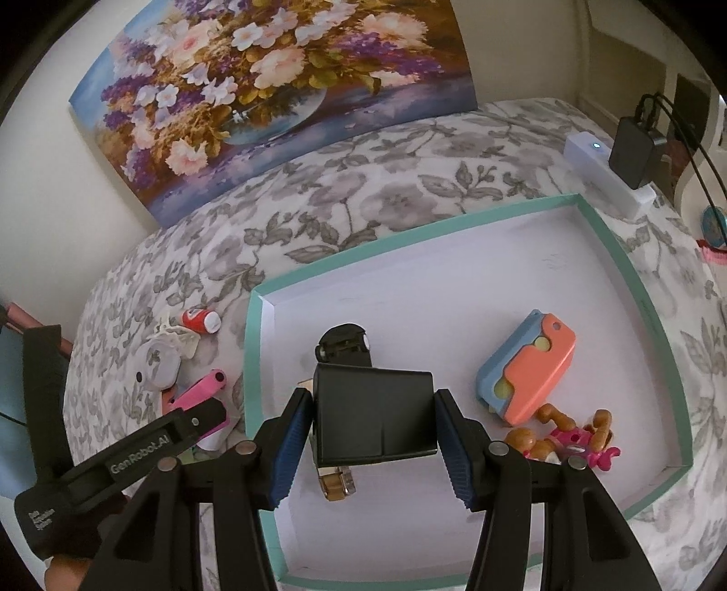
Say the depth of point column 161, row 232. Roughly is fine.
About 436 millimeters
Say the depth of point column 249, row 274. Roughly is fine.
About 274 millimeters
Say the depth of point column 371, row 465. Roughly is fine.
About 166 millimeters
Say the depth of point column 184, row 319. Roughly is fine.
About 260 millimeters
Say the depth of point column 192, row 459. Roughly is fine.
About 203 millimeters
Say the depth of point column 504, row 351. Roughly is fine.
About 153 millimeters
